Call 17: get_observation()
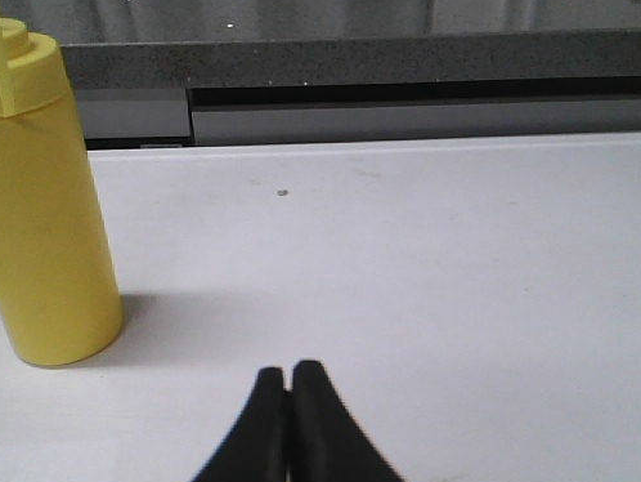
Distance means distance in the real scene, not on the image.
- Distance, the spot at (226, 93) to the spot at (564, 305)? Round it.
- approx. 35 centimetres
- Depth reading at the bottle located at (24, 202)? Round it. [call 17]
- approx. 28 centimetres
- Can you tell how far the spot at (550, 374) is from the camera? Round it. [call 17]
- approx. 33 centimetres
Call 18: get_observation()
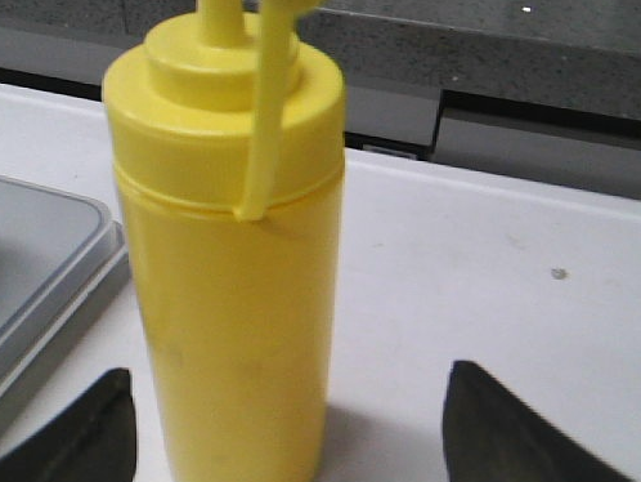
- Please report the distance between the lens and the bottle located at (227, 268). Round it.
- approx. 16 centimetres
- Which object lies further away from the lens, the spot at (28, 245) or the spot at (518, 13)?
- the spot at (518, 13)
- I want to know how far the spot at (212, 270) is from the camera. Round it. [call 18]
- approx. 16 centimetres
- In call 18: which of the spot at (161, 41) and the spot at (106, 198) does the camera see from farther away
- the spot at (106, 198)
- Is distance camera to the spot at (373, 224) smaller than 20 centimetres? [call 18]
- nope
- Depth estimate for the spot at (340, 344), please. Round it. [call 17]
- approx. 35 centimetres
